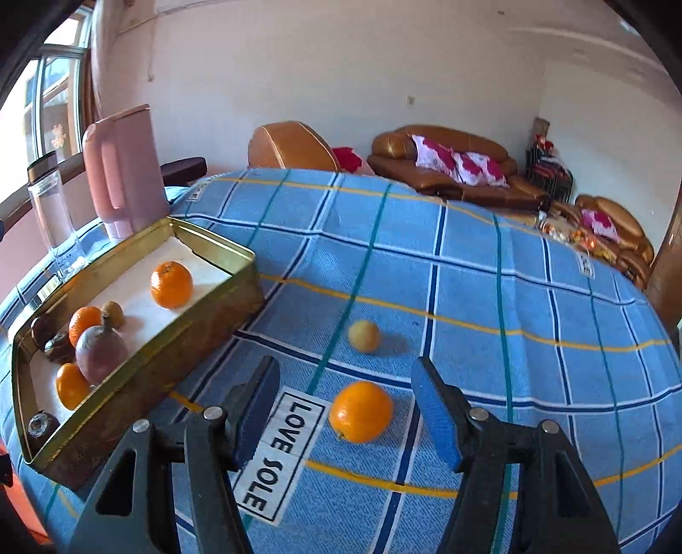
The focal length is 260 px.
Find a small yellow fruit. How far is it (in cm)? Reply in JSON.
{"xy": [363, 336], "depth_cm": 20.1}
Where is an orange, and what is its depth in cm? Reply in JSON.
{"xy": [361, 411], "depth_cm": 13.9}
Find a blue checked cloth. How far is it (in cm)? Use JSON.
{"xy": [469, 273], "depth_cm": 27.1}
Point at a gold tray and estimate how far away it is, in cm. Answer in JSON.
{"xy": [141, 375], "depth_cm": 13.3}
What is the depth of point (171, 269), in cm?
20.9
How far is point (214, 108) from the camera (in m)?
1.648
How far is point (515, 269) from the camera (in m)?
0.263
